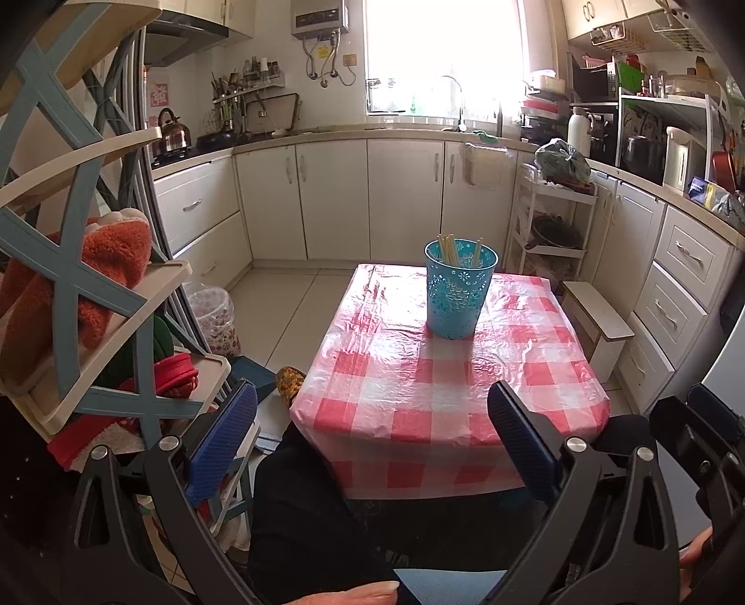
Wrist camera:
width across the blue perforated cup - 11 centimeters
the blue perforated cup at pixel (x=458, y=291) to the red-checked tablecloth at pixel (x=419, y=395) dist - 18 centimeters
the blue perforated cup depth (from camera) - 46 centimeters
